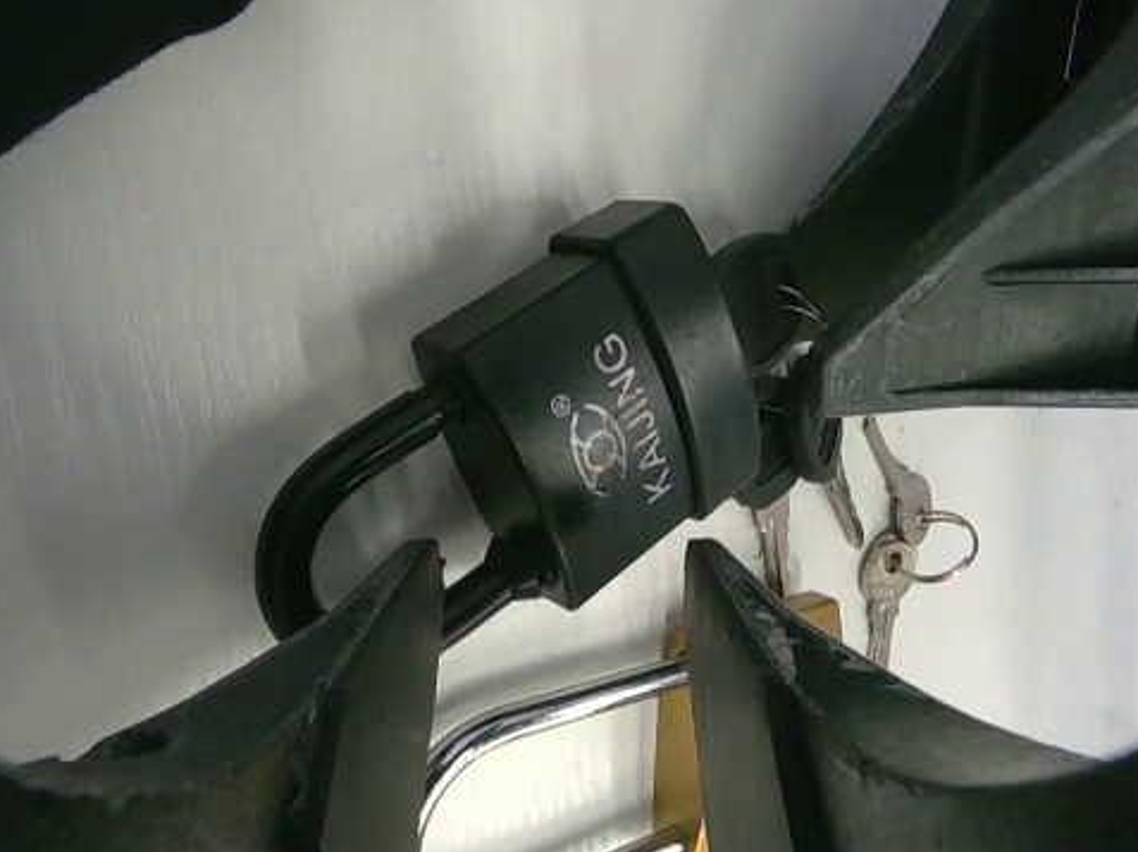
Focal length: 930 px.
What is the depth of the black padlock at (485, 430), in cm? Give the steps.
Actual span ≈ 4.9 cm
Edges: (420, 338), (598, 589)
Span in the image = √((598 − 420)² + (589 − 338)²) = 308 px
Depth = focal length × actual span / span in the image = 930 × 4.9 / 308 = 14.8 cm
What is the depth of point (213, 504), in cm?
13.5
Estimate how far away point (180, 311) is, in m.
0.13
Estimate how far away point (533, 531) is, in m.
0.15
